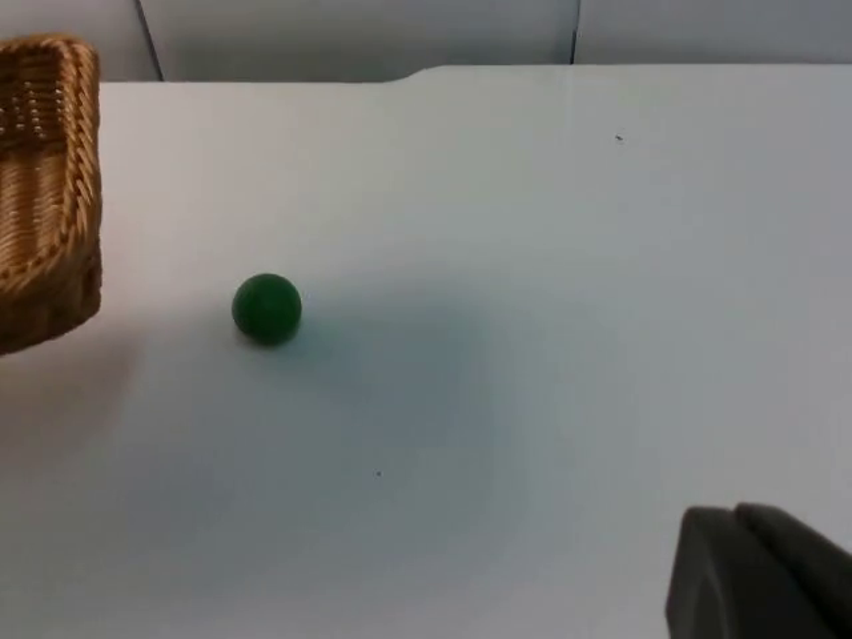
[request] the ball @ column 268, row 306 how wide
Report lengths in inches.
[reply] About 1.7in.
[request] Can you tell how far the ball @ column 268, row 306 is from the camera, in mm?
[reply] About 508mm.
